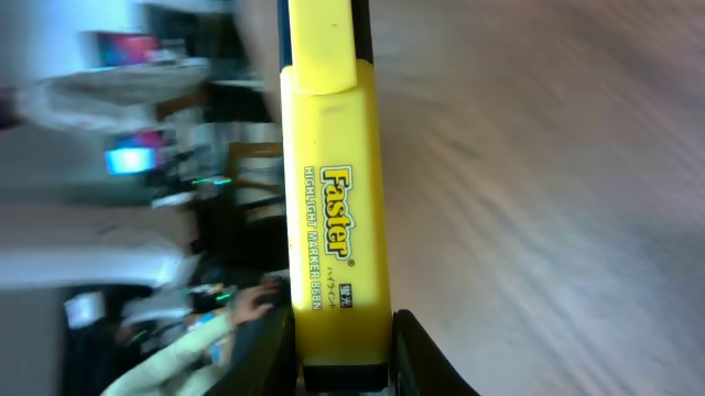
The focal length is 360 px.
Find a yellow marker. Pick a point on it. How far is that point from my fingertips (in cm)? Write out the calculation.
Where the fingertips would meet: at (348, 327), depth ≈ 9.5 cm
Yellow marker: at (328, 103), depth ≈ 8.5 cm
Forward = object depth - fingertip depth = 8.5 - 9.5 = -1.0 cm
Right of the fingertips ≈ -0.5 cm
Down from the fingertips ≈ -5.7 cm
Total distance = √(forward² + right² + down²) = √((-1.0)² + (-0.5)² + (-5.7)²) = 5.8 cm
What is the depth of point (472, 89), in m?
0.229
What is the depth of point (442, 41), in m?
0.249
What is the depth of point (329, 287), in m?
0.083
